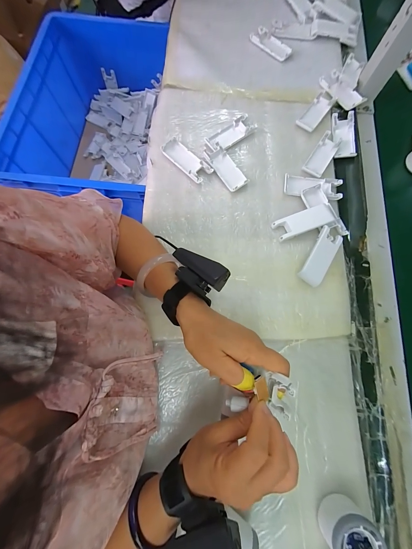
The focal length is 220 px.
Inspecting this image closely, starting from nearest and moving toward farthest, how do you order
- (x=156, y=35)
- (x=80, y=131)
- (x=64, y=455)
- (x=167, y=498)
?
(x=64, y=455) < (x=167, y=498) < (x=156, y=35) < (x=80, y=131)

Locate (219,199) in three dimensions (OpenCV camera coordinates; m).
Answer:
(0.025, -0.139, 0.416)

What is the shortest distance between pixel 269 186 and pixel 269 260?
0.152 metres

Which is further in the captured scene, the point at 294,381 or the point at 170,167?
the point at 170,167

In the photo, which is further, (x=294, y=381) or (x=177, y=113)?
(x=177, y=113)

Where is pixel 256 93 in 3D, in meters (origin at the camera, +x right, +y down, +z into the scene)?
(0.108, -0.387, 0.479)

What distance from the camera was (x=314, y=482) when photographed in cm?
31.7

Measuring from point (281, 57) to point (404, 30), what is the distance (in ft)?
0.716

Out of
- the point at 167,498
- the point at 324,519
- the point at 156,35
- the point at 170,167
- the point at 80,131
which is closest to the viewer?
the point at 167,498

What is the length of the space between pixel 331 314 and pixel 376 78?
0.478 m

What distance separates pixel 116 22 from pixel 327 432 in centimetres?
104.9

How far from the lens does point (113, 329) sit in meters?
0.257

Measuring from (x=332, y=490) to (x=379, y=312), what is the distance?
272 mm

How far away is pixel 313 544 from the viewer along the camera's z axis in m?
0.293

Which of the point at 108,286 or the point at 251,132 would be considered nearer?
the point at 108,286

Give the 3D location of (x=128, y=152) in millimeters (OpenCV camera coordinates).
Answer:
(-230, -364, 667)

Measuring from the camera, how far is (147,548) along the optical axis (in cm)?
23.2

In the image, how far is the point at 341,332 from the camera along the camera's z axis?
36.0 centimetres

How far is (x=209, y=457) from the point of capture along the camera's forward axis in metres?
0.213

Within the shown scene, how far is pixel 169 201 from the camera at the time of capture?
16.51 inches

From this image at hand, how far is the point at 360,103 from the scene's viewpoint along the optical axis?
1.487 ft

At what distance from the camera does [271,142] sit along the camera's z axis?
0.448 metres

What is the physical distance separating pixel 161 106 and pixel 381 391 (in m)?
0.664
